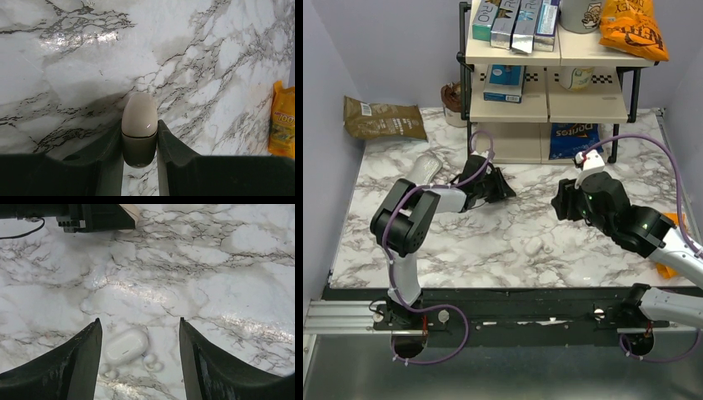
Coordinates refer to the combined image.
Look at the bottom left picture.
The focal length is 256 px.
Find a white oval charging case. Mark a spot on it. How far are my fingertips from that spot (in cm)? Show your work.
Where the fingertips would meet: pixel (139, 328), depth ≈ 14.9 cm
White oval charging case: pixel (126, 346), depth ≈ 35.3 cm
Ahead = object depth - fingertip depth = 35.3 - 14.9 = 20.4 cm
Right of the fingertips ≈ -2.7 cm
Down from the fingertips ≈ 5.1 cm
Distance = √(ahead² + right² + down²) = √(20.4² + (-2.7)² + 5.1²) = 21.2 cm
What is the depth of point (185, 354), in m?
0.127
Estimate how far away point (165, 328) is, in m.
0.371
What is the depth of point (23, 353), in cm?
40.0
